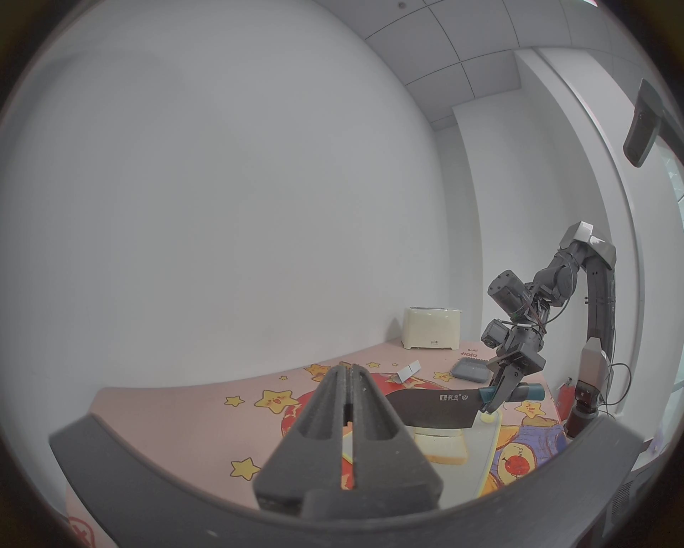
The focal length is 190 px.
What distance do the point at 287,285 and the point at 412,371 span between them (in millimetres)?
401

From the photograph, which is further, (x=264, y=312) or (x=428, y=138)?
(x=428, y=138)

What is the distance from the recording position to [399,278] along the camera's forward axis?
86.1cm

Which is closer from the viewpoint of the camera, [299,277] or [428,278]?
[299,277]

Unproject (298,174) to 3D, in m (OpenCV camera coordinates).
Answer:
(-0.125, -0.283, 0.489)

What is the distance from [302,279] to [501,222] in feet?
5.07

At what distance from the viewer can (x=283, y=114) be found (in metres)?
0.45

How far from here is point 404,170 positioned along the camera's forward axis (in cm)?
98.2

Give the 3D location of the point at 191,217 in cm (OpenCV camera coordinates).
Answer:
(-30.6, -11.2, 30.5)

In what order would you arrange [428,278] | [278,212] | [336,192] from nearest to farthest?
1. [278,212]
2. [336,192]
3. [428,278]

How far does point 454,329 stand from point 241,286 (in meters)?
0.73

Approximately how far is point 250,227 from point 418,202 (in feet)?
3.38

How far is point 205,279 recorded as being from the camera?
327mm

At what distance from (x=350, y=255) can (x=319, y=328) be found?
10.20 inches

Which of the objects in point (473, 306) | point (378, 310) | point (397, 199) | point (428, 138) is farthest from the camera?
point (428, 138)

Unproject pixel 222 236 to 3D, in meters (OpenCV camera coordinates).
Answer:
(-0.257, -0.079, 0.352)

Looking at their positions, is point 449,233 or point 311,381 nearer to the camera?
point 311,381

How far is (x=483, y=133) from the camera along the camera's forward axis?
4.018ft

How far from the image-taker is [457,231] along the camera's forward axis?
4.980 feet

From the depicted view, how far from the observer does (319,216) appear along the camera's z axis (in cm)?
53.8

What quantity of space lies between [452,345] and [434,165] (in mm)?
1618

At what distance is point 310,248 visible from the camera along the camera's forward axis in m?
0.52

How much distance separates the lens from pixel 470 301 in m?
1.36
